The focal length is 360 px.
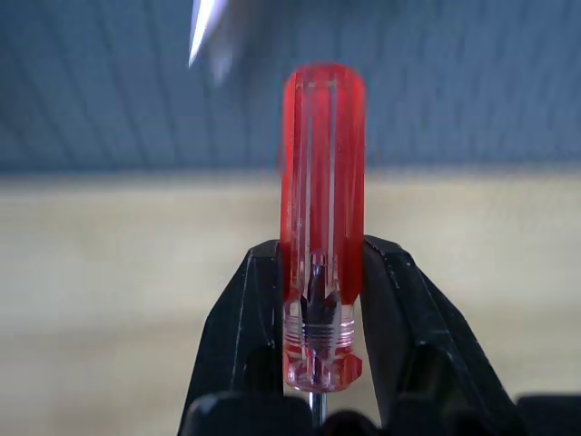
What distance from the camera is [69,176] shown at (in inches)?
10.31

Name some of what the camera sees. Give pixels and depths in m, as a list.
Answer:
- red handle [321, 218]: 0.094 m

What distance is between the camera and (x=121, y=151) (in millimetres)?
246

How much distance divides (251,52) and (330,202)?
0.135 m

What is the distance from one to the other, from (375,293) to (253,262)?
0.031 metres

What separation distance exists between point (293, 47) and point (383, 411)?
182mm

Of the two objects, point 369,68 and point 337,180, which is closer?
point 337,180

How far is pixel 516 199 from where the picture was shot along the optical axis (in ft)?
0.993

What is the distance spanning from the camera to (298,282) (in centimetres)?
9.7

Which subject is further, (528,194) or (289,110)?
(528,194)

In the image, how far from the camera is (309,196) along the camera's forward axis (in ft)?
0.312

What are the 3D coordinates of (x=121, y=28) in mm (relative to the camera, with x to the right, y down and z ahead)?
(-84, -96, 177)

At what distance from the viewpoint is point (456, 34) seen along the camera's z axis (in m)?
0.194

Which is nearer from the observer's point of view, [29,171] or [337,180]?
[337,180]

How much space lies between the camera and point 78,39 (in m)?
0.181

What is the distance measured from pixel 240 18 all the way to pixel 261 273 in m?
0.149

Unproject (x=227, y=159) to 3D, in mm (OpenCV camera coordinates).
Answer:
(-44, -44, 260)

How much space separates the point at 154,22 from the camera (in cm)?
17.6
